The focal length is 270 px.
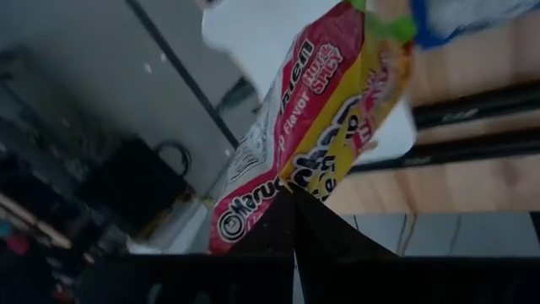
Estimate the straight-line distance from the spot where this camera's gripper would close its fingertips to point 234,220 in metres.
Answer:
0.03

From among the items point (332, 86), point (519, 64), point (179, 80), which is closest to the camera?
point (332, 86)

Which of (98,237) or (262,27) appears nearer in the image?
(262,27)

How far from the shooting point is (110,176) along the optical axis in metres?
2.03

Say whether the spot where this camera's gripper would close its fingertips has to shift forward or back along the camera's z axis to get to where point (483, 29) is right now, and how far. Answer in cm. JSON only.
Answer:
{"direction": "forward", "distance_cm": 12.5}

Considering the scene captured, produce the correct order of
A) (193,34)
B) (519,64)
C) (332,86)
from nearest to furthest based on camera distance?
(332,86), (519,64), (193,34)

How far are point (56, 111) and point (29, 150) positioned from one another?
384 millimetres

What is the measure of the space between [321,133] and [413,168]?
0.966ft

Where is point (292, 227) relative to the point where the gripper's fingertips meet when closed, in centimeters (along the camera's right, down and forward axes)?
(-0.5, 0.0, -3.7)

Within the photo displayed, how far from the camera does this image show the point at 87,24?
5.074 ft

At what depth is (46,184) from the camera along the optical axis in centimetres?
212.0

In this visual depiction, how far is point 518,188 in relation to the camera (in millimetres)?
322

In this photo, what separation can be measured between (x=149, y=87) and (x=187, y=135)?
1.299ft

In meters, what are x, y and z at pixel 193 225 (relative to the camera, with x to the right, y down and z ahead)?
(-0.726, 0.648, 2.521)

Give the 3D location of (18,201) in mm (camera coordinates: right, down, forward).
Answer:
(-1875, 344, 2002)

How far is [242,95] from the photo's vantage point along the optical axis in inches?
13.28

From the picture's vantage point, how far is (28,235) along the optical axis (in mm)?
2014

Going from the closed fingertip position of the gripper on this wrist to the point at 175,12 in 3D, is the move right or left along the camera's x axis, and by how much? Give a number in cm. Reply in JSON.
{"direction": "left", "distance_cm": 47.2}

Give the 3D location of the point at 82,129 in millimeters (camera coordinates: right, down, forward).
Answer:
(-1628, -217, 2320)

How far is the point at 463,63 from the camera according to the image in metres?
0.26

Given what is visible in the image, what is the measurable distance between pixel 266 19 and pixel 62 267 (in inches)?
105.94

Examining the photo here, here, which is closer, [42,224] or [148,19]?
[148,19]

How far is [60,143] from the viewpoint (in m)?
2.27

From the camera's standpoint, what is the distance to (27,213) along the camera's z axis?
79.72 inches

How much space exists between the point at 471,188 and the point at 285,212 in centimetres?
36.7

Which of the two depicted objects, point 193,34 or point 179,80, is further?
point 179,80

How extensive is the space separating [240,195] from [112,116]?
2348mm
